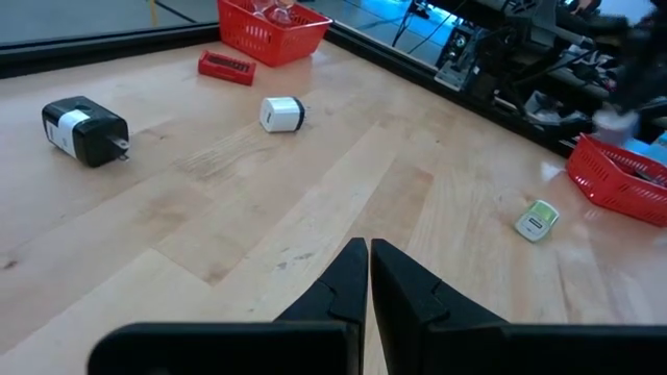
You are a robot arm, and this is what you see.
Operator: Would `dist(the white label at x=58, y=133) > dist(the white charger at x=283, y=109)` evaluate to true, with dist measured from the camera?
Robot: No.
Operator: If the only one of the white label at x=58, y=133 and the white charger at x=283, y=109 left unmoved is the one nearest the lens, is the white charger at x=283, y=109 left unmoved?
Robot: No.
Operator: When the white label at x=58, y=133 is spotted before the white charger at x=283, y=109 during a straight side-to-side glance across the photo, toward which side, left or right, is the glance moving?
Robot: Right.
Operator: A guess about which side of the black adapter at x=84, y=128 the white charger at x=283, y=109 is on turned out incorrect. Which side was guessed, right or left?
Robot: Left.
